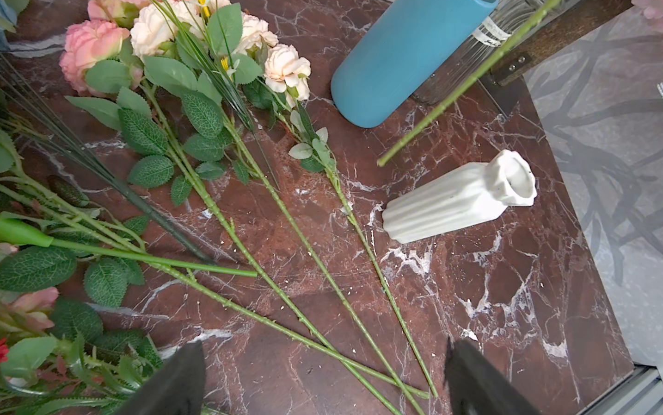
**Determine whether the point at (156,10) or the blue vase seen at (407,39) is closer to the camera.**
the point at (156,10)

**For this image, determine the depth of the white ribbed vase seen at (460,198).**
0.319 m

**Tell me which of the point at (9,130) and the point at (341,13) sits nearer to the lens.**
the point at (9,130)

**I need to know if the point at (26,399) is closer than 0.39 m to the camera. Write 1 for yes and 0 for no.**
1

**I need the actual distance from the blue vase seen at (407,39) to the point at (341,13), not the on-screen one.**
0.238 m

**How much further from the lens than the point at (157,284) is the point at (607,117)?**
0.377 m

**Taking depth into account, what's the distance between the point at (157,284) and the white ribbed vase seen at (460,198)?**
0.306 m

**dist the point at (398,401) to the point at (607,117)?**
0.715 m

